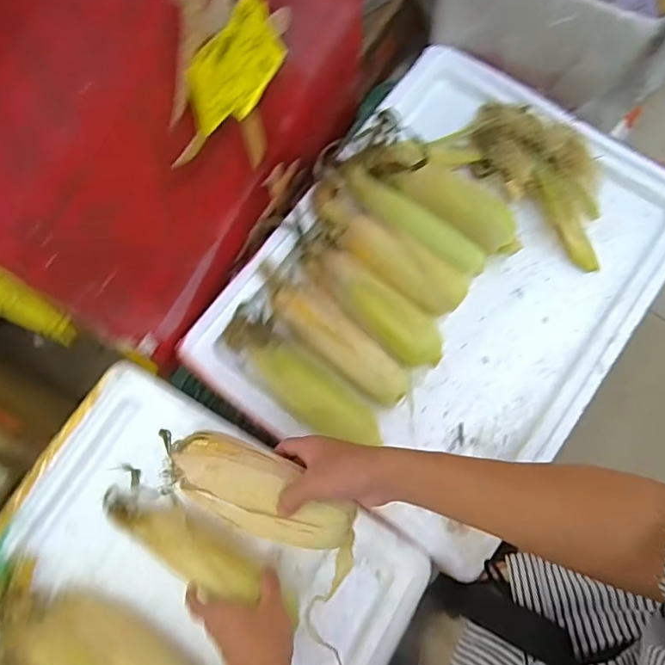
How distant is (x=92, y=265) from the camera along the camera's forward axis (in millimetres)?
410

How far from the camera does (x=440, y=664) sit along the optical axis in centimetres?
51.9

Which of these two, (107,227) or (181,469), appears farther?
(181,469)

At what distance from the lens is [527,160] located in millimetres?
674

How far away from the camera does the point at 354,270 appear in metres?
0.634

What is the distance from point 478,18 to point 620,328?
450 millimetres

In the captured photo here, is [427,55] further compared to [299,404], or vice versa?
[427,55]

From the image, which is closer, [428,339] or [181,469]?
[181,469]

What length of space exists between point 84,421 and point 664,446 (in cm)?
139.0

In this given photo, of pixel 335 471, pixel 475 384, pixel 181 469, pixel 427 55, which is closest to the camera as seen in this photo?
pixel 335 471

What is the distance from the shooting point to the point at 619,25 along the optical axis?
632 mm

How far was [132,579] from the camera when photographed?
60.8cm

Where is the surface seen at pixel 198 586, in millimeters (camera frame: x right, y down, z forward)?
(-144, 272, 541)

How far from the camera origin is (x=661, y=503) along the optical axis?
0.346 m

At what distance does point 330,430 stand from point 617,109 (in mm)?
651

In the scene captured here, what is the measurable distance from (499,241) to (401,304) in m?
0.164

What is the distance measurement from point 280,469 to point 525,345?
36.7 centimetres

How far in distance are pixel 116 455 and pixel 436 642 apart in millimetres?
418

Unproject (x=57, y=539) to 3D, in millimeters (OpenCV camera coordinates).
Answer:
(-318, 239, 582)

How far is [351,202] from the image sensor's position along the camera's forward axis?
683mm

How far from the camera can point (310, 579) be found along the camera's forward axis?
0.583 meters

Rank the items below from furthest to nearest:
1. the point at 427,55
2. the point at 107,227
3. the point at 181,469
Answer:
the point at 427,55, the point at 181,469, the point at 107,227

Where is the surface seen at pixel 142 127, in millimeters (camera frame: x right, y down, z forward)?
(-146, -157, 388)
